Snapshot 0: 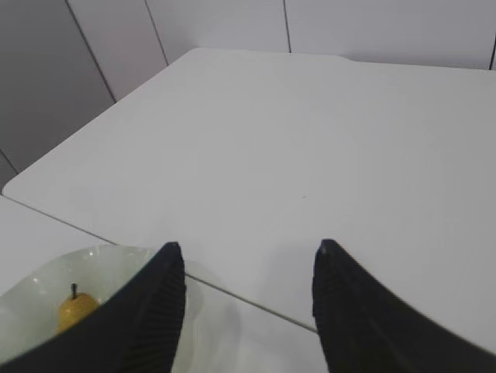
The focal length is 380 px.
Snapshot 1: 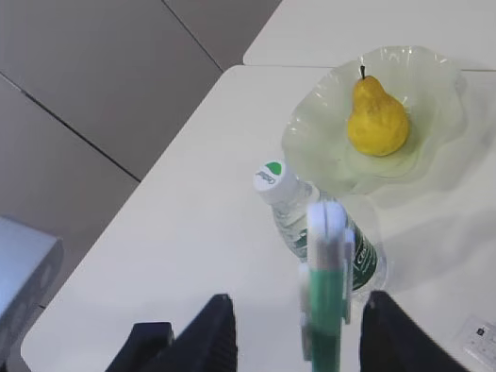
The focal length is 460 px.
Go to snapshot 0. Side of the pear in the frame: left.
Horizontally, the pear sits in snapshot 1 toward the right.
